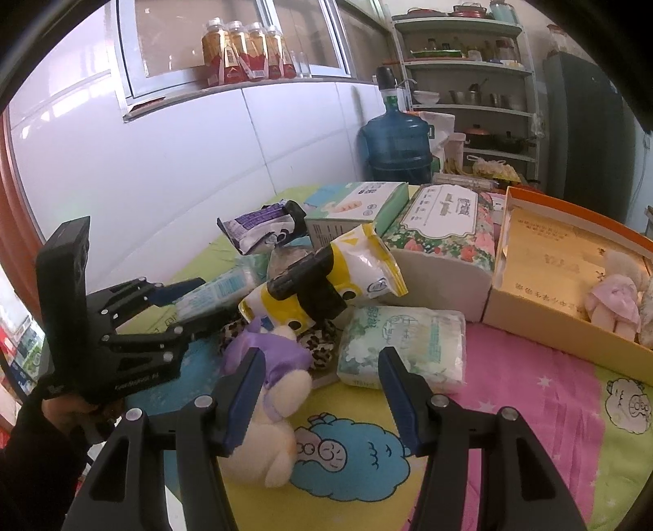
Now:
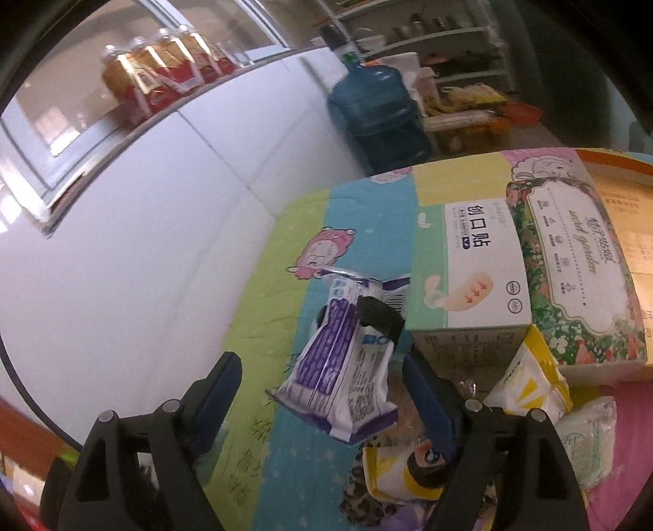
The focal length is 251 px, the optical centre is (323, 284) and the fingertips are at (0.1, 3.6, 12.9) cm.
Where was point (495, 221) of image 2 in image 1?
[386, 187]
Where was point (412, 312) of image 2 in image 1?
[311, 212]
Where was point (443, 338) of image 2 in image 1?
[323, 229]
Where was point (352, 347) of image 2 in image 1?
[273, 221]
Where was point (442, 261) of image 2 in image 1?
[342, 197]
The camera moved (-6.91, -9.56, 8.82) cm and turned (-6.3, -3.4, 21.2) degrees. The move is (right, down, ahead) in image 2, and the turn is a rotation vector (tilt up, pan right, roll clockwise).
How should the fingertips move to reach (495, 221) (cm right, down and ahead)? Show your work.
Match in image 1: (386, 187)
Lens distortion: too large to triangulate
Estimated depth ≈ 11.4 cm
Right of the camera ≈ 9.8 cm
Down from the camera ≈ -3.6 cm
From the fingertips = (right, down, depth) − fingertips = (9.8, -3.6, 11.4) − (0.1, 3.6, 12.9) = (9.7, -7.2, -1.5) cm
Between the fingers? no
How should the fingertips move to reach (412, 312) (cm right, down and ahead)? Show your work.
Match in image 1: (311, 212)
Lens distortion: small
With the camera's turn undone = (311, 212) rotated by (6.3, 3.4, -21.2) degrees = (294, 189)
Parallax in y = 189 − 312 = -123 px
Pixels from centre = 189 − 284 = -95 px
Depth = (focal length × move down − pixels from centre × move ahead) / parallax = (251 × (-9.56) − (-95) × 8.82) / (-123) = (-2399.56 − (-837.9)) / (-123) = -1561.66 / (-123) = 12.7 cm
Right of the camera ≈ 4.7 cm
Down from the camera ≈ 1.5 cm
From the fingertips = (right, down, depth) − fingertips = (4.7, 1.5, 12.7) − (0.1, 3.6, 12.9) = (4.6, -2.1, -0.2) cm
Between the fingers? no
